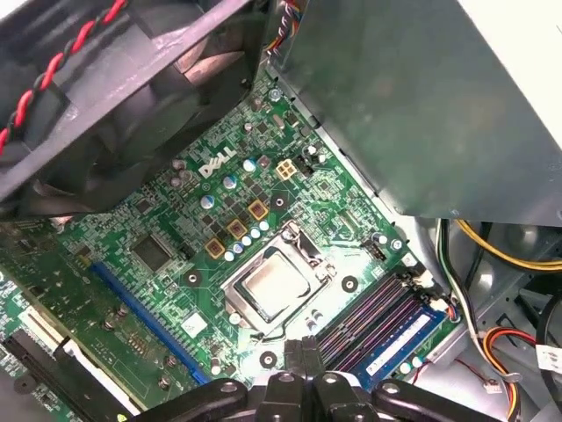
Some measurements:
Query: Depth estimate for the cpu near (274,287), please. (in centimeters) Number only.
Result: 22.9
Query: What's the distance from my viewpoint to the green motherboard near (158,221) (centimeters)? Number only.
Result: 22.2
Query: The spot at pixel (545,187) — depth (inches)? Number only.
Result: 4.6
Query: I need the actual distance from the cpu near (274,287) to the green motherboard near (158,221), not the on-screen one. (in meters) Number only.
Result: 0.086
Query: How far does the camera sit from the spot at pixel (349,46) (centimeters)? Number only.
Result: 15.1
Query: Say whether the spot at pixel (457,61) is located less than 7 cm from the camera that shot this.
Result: No.
